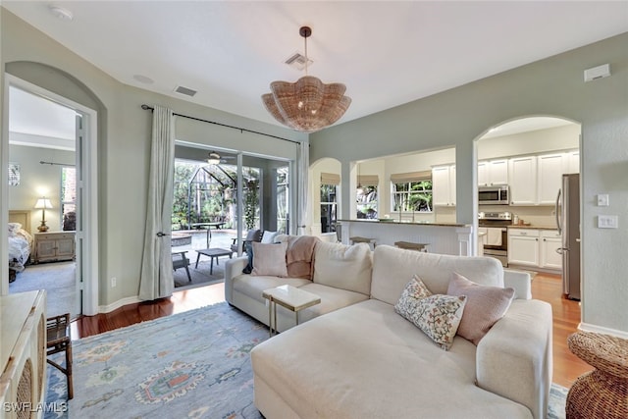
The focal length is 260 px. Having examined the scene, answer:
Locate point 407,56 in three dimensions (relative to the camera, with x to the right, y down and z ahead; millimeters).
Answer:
(1027, -1677, 2881)

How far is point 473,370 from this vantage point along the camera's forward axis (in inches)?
53.9

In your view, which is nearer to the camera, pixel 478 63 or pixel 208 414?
pixel 208 414

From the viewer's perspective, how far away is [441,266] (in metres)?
2.10

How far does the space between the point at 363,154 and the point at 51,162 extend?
23.3ft

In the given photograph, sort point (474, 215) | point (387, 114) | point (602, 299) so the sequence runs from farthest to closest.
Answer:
point (387, 114) → point (474, 215) → point (602, 299)

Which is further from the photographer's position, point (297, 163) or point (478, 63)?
point (297, 163)

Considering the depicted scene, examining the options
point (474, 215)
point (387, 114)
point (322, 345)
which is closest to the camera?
point (322, 345)

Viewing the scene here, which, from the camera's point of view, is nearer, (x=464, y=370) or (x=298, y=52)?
(x=464, y=370)

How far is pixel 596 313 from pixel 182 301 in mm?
4834

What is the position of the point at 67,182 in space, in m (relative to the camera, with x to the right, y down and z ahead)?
(-5.91, -0.66, 6.30)

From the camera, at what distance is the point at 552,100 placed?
9.73 feet

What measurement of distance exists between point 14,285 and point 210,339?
414 centimetres

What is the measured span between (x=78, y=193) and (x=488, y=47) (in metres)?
4.94

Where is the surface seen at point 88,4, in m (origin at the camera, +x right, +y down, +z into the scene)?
(-1.81, -1.65, 2.12)

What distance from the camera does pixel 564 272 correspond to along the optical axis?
3.77 metres

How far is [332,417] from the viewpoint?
3.74ft

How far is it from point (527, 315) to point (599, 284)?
197 centimetres

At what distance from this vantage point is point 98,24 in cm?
234

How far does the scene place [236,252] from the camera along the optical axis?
496 cm

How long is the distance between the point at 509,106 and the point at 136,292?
17.9 feet

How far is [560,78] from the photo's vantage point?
290 cm

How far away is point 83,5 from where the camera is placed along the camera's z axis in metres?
2.12
